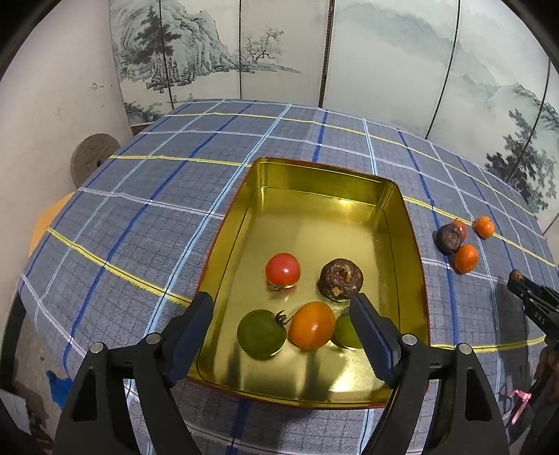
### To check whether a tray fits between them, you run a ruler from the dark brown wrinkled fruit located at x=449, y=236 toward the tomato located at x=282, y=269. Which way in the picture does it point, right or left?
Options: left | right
left

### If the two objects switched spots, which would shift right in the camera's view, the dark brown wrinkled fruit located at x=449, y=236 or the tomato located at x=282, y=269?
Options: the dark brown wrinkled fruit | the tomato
the tomato

